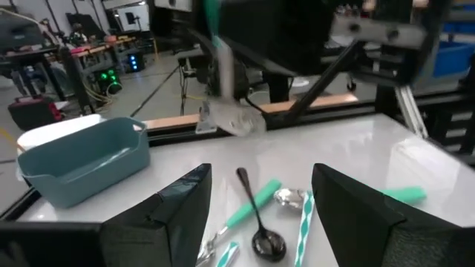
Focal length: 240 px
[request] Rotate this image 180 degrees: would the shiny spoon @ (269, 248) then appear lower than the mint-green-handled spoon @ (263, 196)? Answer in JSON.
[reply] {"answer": "no"}
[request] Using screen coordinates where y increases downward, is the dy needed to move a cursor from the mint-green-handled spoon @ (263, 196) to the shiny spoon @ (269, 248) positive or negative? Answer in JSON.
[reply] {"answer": "positive"}
